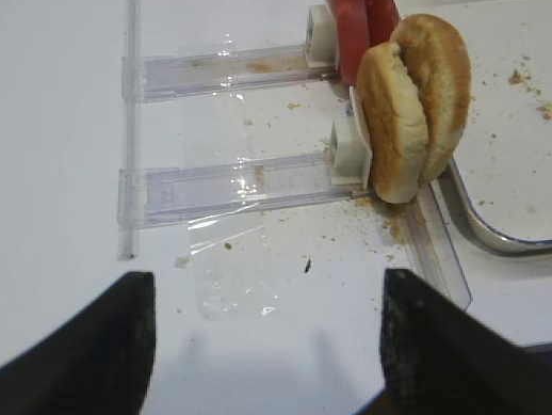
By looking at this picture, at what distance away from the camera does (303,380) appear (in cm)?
26.8

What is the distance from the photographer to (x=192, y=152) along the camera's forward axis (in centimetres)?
34.2

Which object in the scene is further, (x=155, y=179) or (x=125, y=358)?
(x=155, y=179)

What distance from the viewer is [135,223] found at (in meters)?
0.32

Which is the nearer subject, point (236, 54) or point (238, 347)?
point (238, 347)

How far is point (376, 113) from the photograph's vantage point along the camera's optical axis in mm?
277

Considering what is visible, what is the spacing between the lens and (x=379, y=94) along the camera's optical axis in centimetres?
26.8

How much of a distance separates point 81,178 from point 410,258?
8.25 inches

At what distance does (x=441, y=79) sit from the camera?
0.24 meters

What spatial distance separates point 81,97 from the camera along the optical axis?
37.0 centimetres

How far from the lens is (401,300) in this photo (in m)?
0.10

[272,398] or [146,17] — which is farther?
[146,17]

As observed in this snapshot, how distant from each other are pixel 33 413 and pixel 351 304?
0.772ft

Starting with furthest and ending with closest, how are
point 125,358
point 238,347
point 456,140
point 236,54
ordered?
point 236,54 > point 238,347 > point 456,140 > point 125,358

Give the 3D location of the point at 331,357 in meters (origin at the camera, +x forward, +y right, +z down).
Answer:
(0.274, 0.029, 0.077)

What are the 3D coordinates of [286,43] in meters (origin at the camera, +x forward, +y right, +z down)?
(0.393, 0.008, -0.125)

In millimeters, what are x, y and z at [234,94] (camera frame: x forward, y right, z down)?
(368, -29, -81)

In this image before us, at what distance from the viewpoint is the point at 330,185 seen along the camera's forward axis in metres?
0.33

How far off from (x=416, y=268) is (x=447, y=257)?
19 mm

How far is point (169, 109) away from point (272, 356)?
18.5 centimetres

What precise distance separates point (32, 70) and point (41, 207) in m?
0.12

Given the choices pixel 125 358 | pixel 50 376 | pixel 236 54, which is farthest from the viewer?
pixel 236 54
